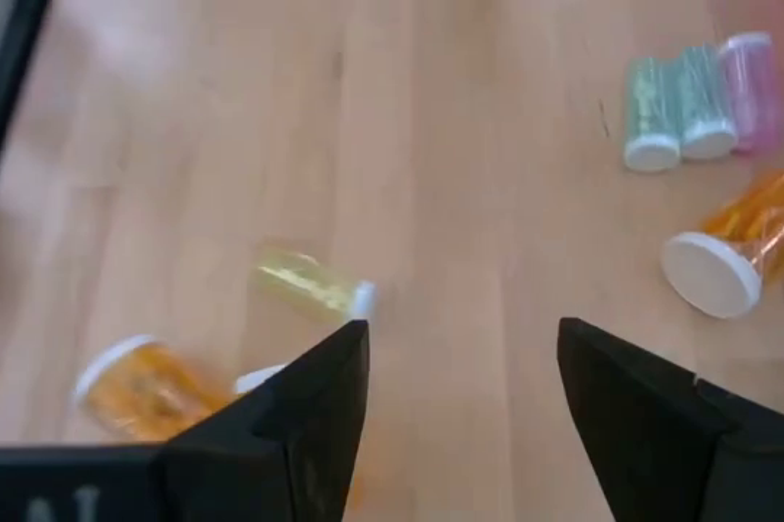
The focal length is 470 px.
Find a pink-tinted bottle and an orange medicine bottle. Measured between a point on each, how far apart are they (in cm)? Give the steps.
Pink-tinted bottle: at (748, 52), depth ≈ 25.9 cm
Orange medicine bottle: at (725, 260), depth ≈ 20.2 cm
Gap across the image ≈ 12.6 cm
Depth gap = 25.9 - 20.2 = 5.7 cm
Total distance = sqrt(gap across the image^2 + depth gap^2) = sqrt(12.6^2 + 5.7^2) = 13.8 cm
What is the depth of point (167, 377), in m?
0.221
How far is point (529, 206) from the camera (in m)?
0.265
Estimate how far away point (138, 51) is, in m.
0.333
